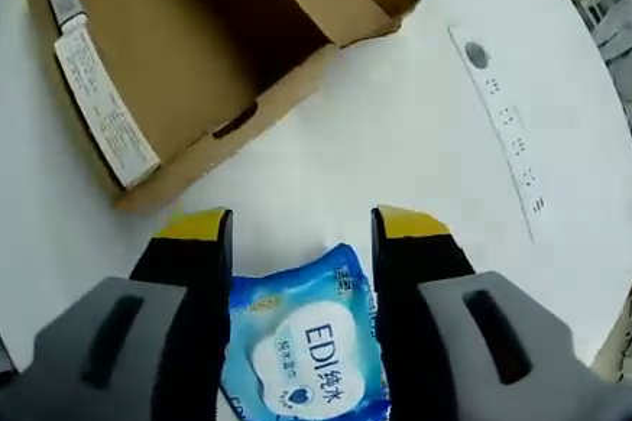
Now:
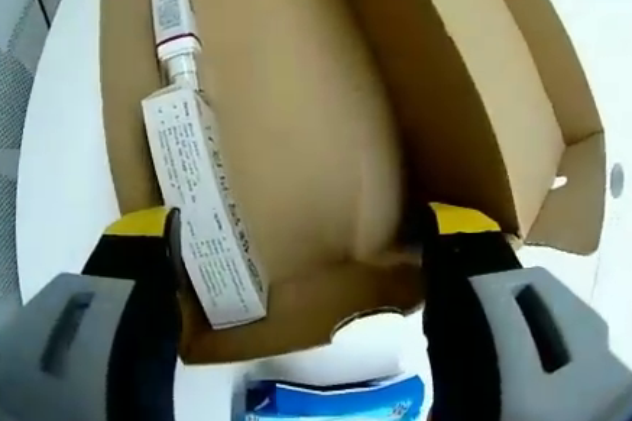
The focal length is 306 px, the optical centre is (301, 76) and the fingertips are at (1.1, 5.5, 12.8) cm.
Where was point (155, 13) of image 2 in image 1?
[55, 8]
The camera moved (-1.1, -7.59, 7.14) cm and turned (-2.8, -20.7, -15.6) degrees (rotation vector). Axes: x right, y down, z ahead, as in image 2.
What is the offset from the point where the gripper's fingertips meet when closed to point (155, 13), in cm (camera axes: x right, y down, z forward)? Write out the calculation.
Match in image 1: (55, 8)
Lens distortion: too large to triangulate
Depth ≈ 19.1 cm
Right of the camera ≈ -10.1 cm
Down from the camera ≈ -4.4 cm
Offset = (right, down, depth) - fingertips = (-10.1, -4.4, 19.1) - (1.1, 5.5, 12.8) = (-11.2, -9.9, 6.3) cm
Between the fingers? no
